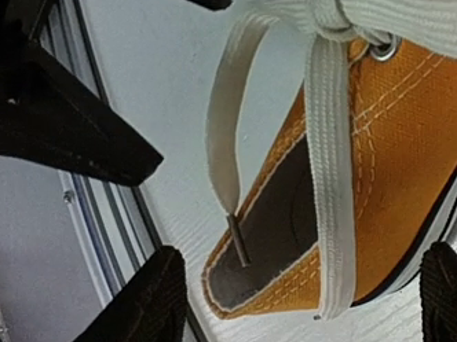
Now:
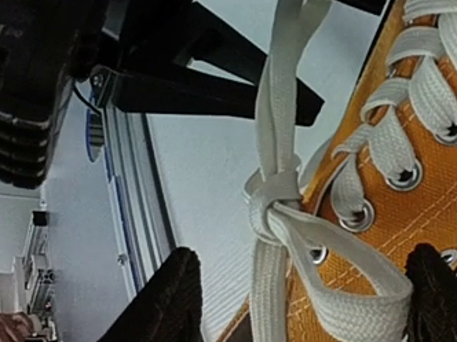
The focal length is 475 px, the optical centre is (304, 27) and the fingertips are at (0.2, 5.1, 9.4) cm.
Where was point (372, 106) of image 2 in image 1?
out of view
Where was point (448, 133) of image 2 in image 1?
out of view
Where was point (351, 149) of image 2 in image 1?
out of view
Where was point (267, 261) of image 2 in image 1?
[326, 67]
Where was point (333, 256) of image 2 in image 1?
[406, 47]
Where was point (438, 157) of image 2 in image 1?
out of view
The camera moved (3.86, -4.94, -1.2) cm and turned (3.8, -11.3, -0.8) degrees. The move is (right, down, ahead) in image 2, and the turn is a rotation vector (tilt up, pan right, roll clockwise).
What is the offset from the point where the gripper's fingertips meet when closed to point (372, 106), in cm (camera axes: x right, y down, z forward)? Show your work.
Same point in image 1: out of view, so can't triangulate
Depth by eye ≈ 12.9 cm
Right of the camera = (x - centre x) × depth / focal length = (372 - 304) × 12.9 / 475 = 1.8 cm
Down from the camera = (y - centre y) × depth / focal length = (106 - 27) × 12.9 / 475 = 2.1 cm
Offset = (right, down, depth) - fingertips = (1.8, 2.1, 12.9) - (0.2, 5.1, 9.4) = (1.6, -3.0, 3.5) cm
Between the fingers? no
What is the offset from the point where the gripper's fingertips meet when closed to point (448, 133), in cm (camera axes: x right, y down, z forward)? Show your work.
Same point in image 1: out of view, so can't triangulate
Depth by eye ≈ 11.2 cm
Right of the camera ≈ 3.6 cm
Down from the camera ≈ 2.7 cm
Offset = (right, down, depth) - fingertips = (3.6, 2.7, 11.2) - (0.2, 5.1, 9.4) = (3.4, -2.4, 1.8) cm
Between the fingers? no
